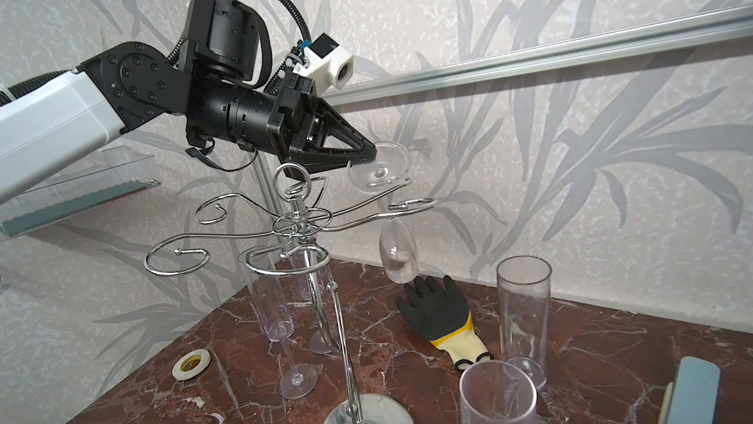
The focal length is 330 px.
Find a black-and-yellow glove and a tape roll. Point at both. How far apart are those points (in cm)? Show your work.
Black-and-yellow glove: pixel (434, 311), depth ~ 60.6 cm
Tape roll: pixel (191, 364), depth ~ 68.0 cm
Offset in the image plane ~ 49.8 cm
Depth offset = 68.0 - 60.6 = 7.4 cm
Distance = sqrt(offset in the image plane**2 + depth offset**2) = sqrt(49.8**2 + 7.4**2) = 50.3 cm
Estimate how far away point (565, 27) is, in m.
0.465
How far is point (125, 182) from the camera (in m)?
0.683
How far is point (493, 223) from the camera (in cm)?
66.3
